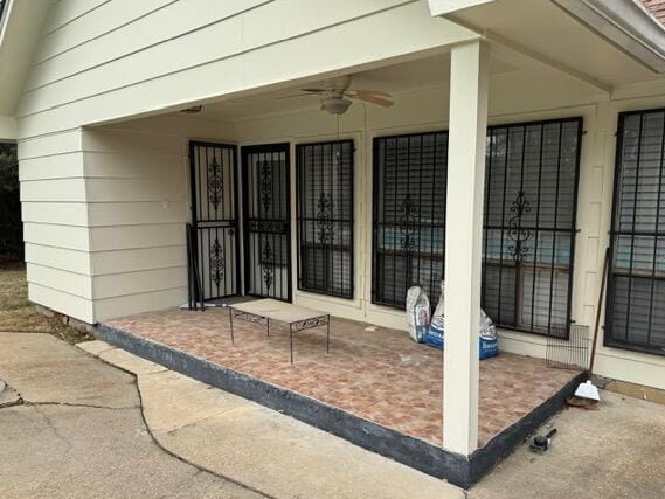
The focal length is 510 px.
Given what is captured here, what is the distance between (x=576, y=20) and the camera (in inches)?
86.5

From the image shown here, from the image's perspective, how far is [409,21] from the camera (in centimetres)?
259

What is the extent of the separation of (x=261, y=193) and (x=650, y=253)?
4437mm

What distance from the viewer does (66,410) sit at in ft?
12.5

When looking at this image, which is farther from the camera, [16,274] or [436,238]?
[16,274]

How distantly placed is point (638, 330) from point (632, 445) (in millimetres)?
1039

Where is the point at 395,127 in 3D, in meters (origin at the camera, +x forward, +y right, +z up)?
(5.09, 0.62, 1.20)

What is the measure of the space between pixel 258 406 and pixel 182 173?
345cm

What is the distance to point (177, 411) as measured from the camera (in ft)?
12.2

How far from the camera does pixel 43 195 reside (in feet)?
20.9

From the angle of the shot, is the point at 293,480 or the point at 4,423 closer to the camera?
the point at 293,480

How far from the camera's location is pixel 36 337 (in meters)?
5.85

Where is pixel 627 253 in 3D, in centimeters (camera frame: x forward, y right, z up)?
(385, 222, -3)

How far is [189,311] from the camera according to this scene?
19.9 ft

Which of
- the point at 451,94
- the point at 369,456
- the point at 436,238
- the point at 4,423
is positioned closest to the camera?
the point at 451,94

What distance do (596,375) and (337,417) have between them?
2.16 metres

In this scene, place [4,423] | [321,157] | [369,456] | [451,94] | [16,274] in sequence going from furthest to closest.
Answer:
1. [16,274]
2. [321,157]
3. [4,423]
4. [369,456]
5. [451,94]

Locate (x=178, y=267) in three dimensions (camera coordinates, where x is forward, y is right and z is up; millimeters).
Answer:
(6259, -1874, -214)

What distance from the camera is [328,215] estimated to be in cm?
580

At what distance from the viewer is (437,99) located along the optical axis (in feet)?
15.7

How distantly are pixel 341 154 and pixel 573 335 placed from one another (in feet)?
9.61

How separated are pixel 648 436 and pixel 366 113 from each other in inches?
146

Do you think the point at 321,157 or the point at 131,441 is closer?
the point at 131,441
